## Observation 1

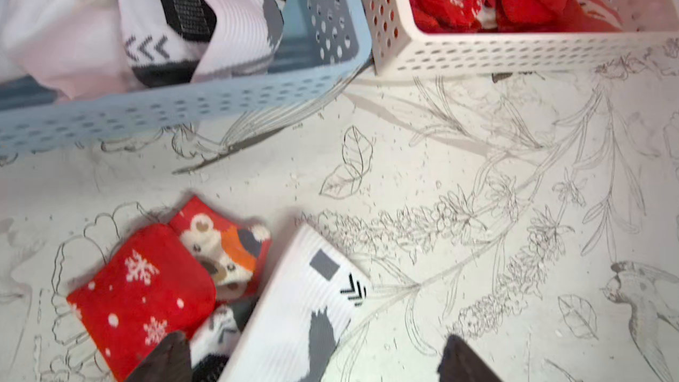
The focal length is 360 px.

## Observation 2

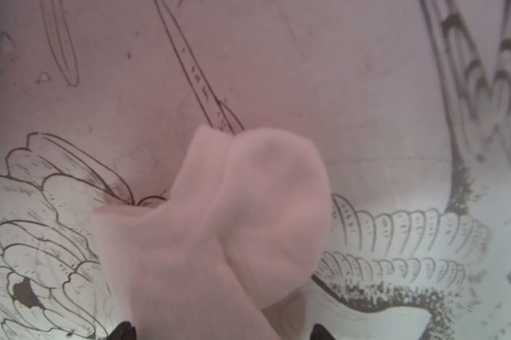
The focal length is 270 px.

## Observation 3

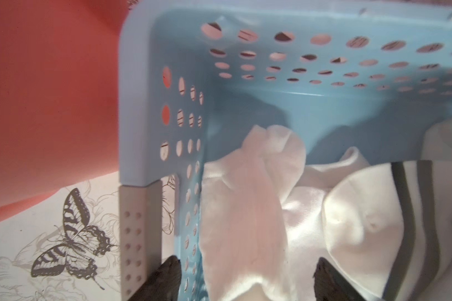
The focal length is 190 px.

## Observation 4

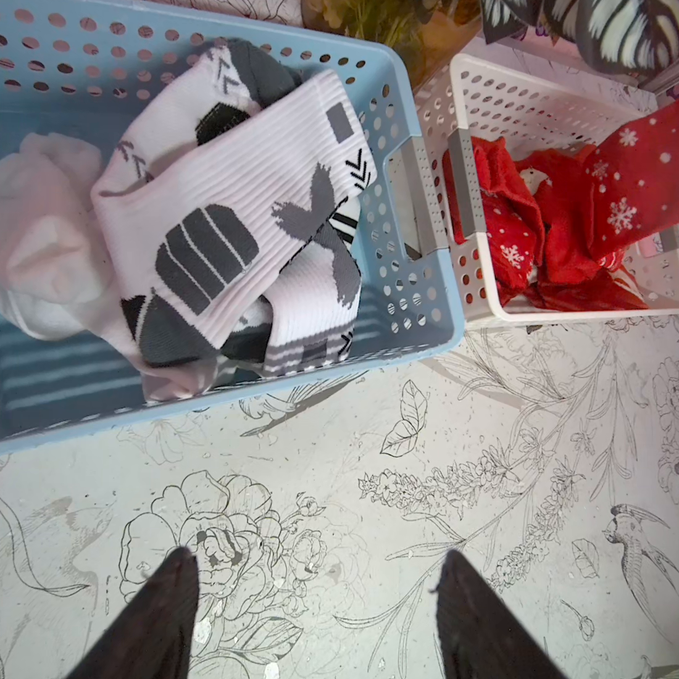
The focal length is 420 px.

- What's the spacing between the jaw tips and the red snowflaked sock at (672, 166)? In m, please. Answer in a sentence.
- The distance separating the red snowflaked sock at (672, 166) from the fingertips is 0.375 m.
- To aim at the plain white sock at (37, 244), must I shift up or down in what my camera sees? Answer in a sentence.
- To face the plain white sock at (37, 244) head-on, the arm should shift in its camera frame up.
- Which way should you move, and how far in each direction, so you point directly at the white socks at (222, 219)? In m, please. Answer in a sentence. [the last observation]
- Lining the jaws up with the white socks at (222, 219) requires a translation of 0.054 m to the left and 0.039 m up.
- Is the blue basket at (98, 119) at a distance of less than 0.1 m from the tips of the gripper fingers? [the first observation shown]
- No.
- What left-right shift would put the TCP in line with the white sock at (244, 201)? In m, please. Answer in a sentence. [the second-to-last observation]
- The off-center distance of the white sock at (244, 201) from the gripper centerline is 0.002 m to the left.
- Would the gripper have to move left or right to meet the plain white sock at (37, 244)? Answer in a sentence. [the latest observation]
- Relative to the gripper, the plain white sock at (37, 244) is on the left.
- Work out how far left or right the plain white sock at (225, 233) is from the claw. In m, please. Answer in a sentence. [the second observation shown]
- Laterally, the plain white sock at (225, 233) lies away from the gripper tips by 0.001 m to the right.
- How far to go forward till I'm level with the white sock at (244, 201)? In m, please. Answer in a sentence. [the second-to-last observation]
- Projected onto the approach axis, the distance from the fingertips to the white sock at (244, 201) comes to 0.026 m.
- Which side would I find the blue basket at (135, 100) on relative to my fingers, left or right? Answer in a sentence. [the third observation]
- The blue basket at (135, 100) is positioned to the gripper's left.
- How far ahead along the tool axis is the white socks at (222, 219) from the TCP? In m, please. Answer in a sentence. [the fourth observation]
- Ignoring sideways offset, the white socks at (222, 219) are ahead of the fingertips along the tool axis by 0.172 m.
